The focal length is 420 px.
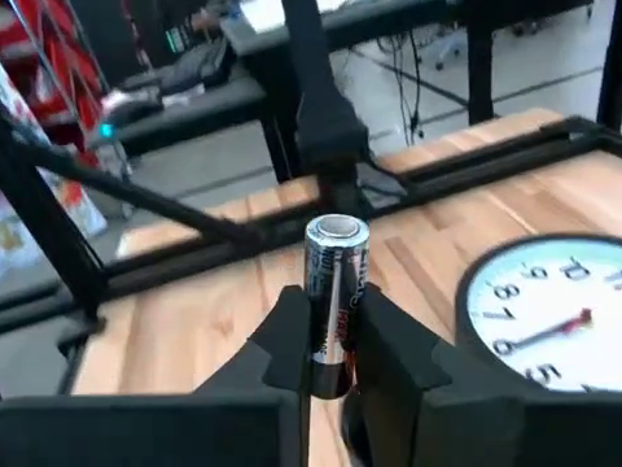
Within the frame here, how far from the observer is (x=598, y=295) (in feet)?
1.235

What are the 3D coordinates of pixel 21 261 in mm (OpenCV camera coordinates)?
(-1832, 176, 2560)

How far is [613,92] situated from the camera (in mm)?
1430

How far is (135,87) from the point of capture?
1.096 metres

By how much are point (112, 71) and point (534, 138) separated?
353.5 cm

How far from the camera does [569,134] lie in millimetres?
631

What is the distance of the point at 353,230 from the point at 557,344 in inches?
12.73

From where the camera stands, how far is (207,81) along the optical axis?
0.950 metres

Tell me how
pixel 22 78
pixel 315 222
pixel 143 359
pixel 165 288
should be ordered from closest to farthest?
pixel 315 222
pixel 143 359
pixel 165 288
pixel 22 78

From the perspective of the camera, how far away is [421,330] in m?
0.079

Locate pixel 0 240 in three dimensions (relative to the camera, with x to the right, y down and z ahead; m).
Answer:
(-1.883, 0.043, 2.448)

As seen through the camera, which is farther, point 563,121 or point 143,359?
point 563,121

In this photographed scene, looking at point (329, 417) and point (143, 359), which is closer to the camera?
point (329, 417)

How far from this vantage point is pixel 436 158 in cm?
69.9

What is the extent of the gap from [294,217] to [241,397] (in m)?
0.581

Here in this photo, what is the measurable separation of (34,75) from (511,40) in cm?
402.0

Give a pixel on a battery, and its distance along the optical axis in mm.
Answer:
[334,297], 96 mm

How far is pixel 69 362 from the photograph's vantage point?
48.4 centimetres
